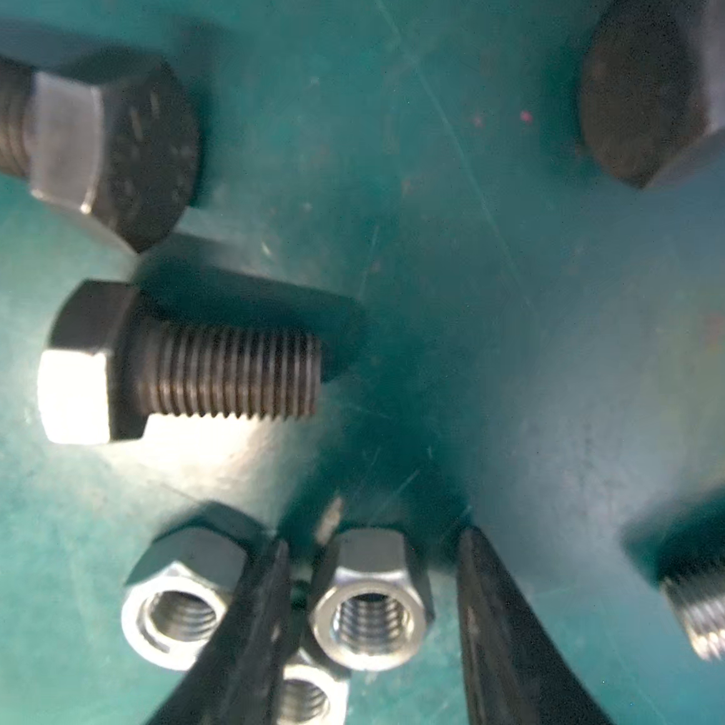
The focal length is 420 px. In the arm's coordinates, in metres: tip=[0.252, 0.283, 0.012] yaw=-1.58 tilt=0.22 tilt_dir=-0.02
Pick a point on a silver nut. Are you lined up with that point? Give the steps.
Silver nut: at (370, 615)
Spot straight below the gripper: (379, 582)
Offset right in the image: about -0.002 m
Offset up in the image: about -0.004 m
Image right, in the arm's axes = (cos(yaw), sin(yaw)) = (cos(-1.58), sin(-1.58)) = (-0.009, -1.000)
Image up, in the arm's axes = (-sin(yaw), cos(yaw)) = (1.000, -0.009)
Move = offset right * image right + offset up * image up = -0.002 * (-0.009, -1.000) + (-0.004) * (1.000, -0.009) = (-0.004, 0.002) m
New position = tip + move = (0.252, 0.283) + (-0.004, 0.002) = (0.248, 0.285) m
Distance to move = sqrt((-0.004)^2 + 0.002^2) = 0.004 m
Lined up (within 0.02 m)? 0.004 < 0.02, so yes
